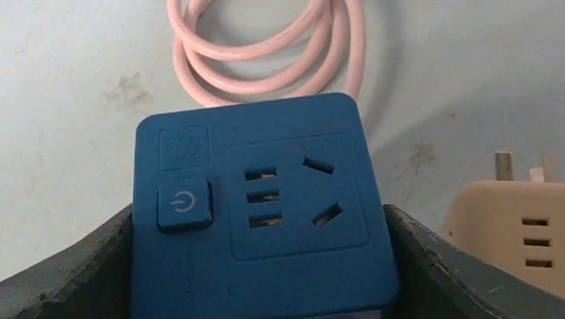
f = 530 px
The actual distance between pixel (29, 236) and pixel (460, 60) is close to 221 mm.
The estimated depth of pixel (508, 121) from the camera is 237 mm.
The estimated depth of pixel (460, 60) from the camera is 252 mm.
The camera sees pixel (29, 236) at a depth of 246 mm.
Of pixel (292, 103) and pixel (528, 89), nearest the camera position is pixel (292, 103).
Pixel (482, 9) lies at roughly 261 mm from the camera.
